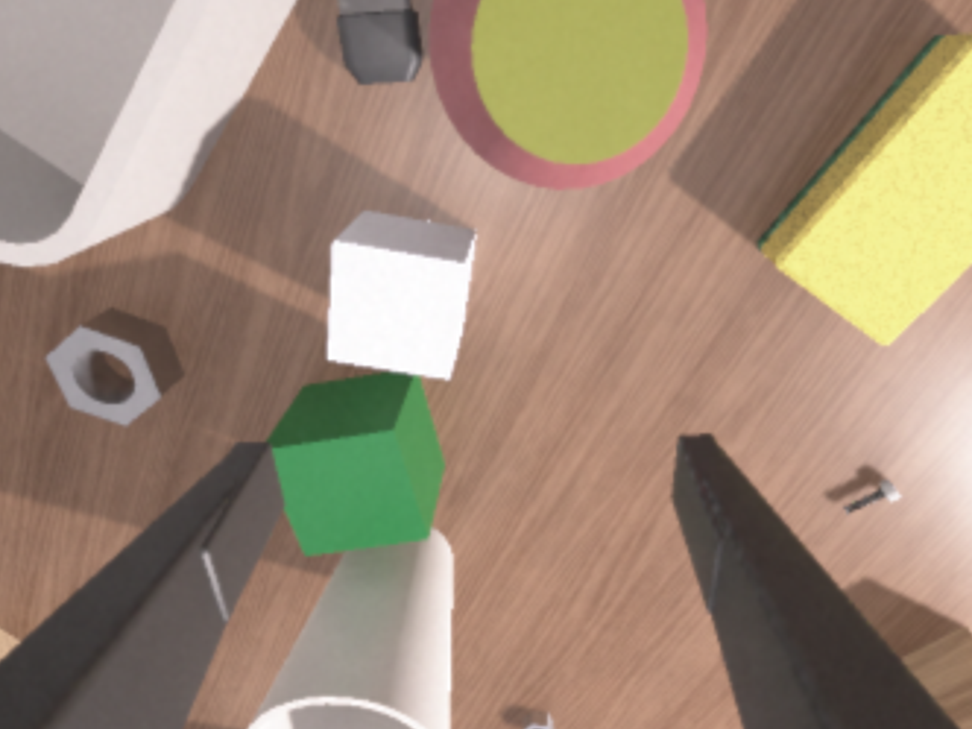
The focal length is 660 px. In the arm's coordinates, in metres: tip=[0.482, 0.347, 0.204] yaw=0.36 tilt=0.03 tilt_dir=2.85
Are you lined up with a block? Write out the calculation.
Block: at (358, 464)
Spot straight below the gripper: (507, 253)
Gap right in the picture ≈ -0.054 m
Gap up in the picture ≈ -0.063 m
Picture right, in the arm's axes = (cos(yaw), sin(yaw)) = (cos(0.36), sin(0.36)) = (0.936, 0.352)
Picture up, in the arm's axes = (-sin(yaw), cos(yaw)) = (-0.352, 0.936)
Move = gap right × picture right + gap up × picture up = -0.054 × (0.936, 0.352) + (-0.063) × (-0.352, 0.936) = (-0.028, -0.078) m
Goal = tip + move = (0.482, 0.347) + (-0.028, -0.078) = (0.454, 0.269) m
Length of the move = √((-0.028)² + (-0.078)²) = 0.083 m
Lined up (within 0.02 m)? 0.083 ≥ 0.02, so no
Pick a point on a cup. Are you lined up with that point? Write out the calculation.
Cup: at (367, 663)
Spot straight below the gripper: (507, 253)
Gap right in the picture ≈ -0.049 m
Gap up in the picture ≈ -0.121 m
Picture right, in the arm's axes = (cos(yaw), sin(yaw)) = (cos(0.36), sin(0.36)) = (0.936, 0.352)
Picture up, in the arm's axes = (-sin(yaw), cos(yaw)) = (-0.352, 0.936)
Move = gap right × picture right + gap up × picture up = -0.049 × (0.936, 0.352) + (-0.121) × (-0.352, 0.936) = (-0.003, -0.131) m
Goal = tip + move = (0.482, 0.347) + (-0.003, -0.131) = (0.479, 0.216) m
Length of the move = √((-0.003)² + (-0.131)²) = 0.131 m
Lined up (within 0.02 m)? 0.131 ≥ 0.02, so no
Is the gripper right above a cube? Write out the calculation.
Cube: at (399, 294)
Spot straight below the gripper: (507, 253)
Gap right in the picture ≈ -0.035 m
Gap up in the picture ≈ -0.001 m
Picture right, in the arm's axes = (cos(yaw), sin(yaw)) = (cos(0.36), sin(0.36)) = (0.936, 0.352)
Picture up, in the arm's axes = (-sin(yaw), cos(yaw)) = (-0.352, 0.936)
Move = gap right × picture right + gap up × picture up = -0.035 × (0.936, 0.352) + (-0.001) × (-0.352, 0.936) = (-0.032, -0.013) m
Goal = tip + move = (0.482, 0.347) + (-0.032, -0.013) = (0.450, 0.334) m
Length of the move = √((-0.032)² + (-0.013)²) = 0.035 m
Lined up (within 0.02 m)? 0.035 ≥ 0.02, so no
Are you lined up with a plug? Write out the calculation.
Plug: at (379, 27)
Spot straight below the gripper: (507, 253)
Gap right in the picture ≈ -0.039 m
Gap up in the picture ≈ 0.079 m
Picture right, in the arm's axes = (cos(yaw), sin(yaw)) = (cos(0.36), sin(0.36)) = (0.936, 0.352)
Picture up, in the arm's axes = (-sin(yaw), cos(yaw)) = (-0.352, 0.936)
Move = gap right × picture right + gap up × picture up = -0.039 × (0.936, 0.352) + 0.079 × (-0.352, 0.936) = (-0.064, 0.060) m
Goal = tip + move = (0.482, 0.347) + (-0.064, 0.060) = (0.418, 0.407) m
Length of the move = √((-0.064)² + 0.060²) = 0.088 m
Lined up (within 0.02 m)? 0.088 ≥ 0.02, so no
